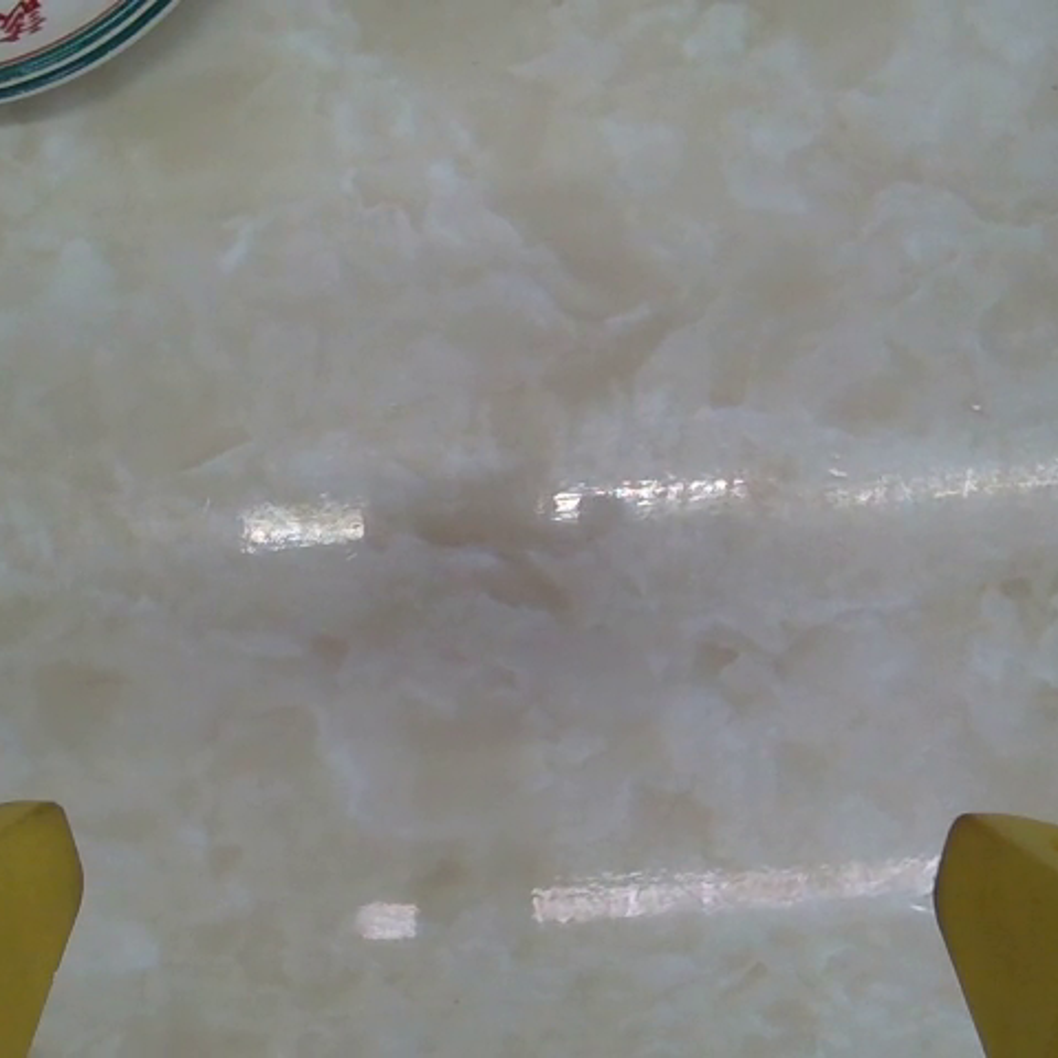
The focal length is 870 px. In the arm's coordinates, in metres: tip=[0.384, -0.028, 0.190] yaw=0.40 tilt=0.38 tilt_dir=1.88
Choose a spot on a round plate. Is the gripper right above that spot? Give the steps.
Round plate: pixel (82, 60)
Where the gripper would land: (486, 601)
Error right in the picture ~ -0.108 m
Error up in the picture ~ 0.149 m
Picture right, in the arm's axes = (cos(yaw), sin(yaw)) = (cos(0.40), sin(0.40)) = (0.921, 0.389)
Picture up, in the arm's axes = (-sin(yaw), cos(yaw)) = (-0.389, 0.921)
Move = error right * picture right + error up * picture up = -0.108 * (0.921, 0.389) + 0.149 * (-0.389, 0.921) = (-0.157, 0.095) m
New position = tip + move = (0.384, -0.028) + (-0.157, 0.095) = (0.227, 0.067) m
Distance to move = sqrt((-0.157)**2 + 0.095**2) = 0.184 m
Lined up (within 0.02 m)? 0.184 >= 0.02, so no
